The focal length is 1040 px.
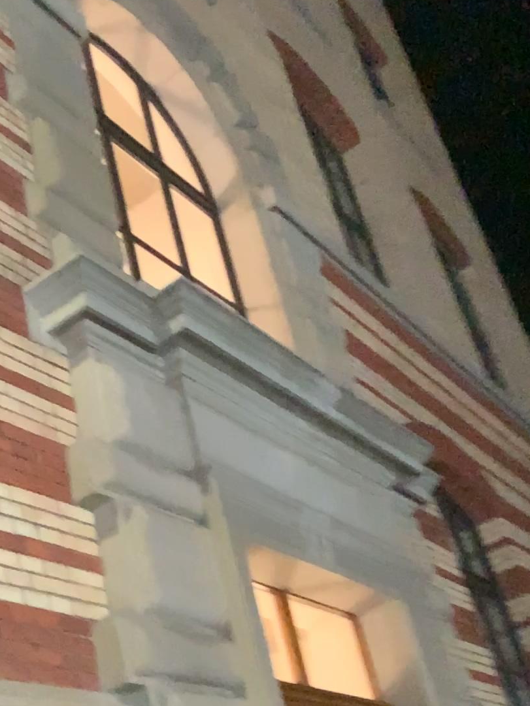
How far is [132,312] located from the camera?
15.9 ft

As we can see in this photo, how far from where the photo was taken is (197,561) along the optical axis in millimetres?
4338

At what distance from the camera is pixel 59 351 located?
4.55 meters

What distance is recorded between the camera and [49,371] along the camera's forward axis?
4451 mm

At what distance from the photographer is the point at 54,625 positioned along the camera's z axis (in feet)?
12.1

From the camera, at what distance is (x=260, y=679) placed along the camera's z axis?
168 inches

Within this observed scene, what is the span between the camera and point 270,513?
486 cm

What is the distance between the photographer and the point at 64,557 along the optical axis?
3915 millimetres
